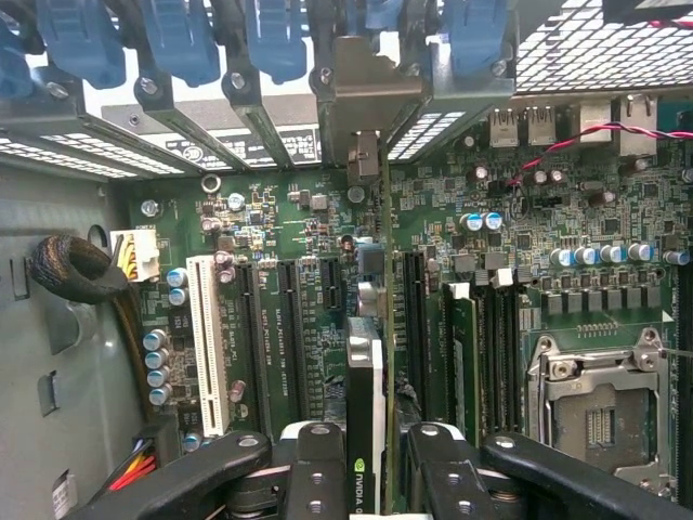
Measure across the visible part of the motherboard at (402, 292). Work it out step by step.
Real size ~ 26.4 cm
Edge pixels: (160, 270), (677, 318)
Size in the image = sqrt((677 - 160)**2 + (318 - 270)**2) = 519 px
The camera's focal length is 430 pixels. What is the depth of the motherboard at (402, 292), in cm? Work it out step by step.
Distance = focal length * real size / size in the image = 430 * 26.4 / 519 = 21.9 cm
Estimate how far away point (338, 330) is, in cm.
21.4
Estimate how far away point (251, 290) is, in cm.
20.7
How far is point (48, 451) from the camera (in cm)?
14.9
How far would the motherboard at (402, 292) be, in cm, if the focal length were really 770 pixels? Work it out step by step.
Distance = focal length * real size / size in the image = 770 * 26.4 / 519 = 39.2 cm
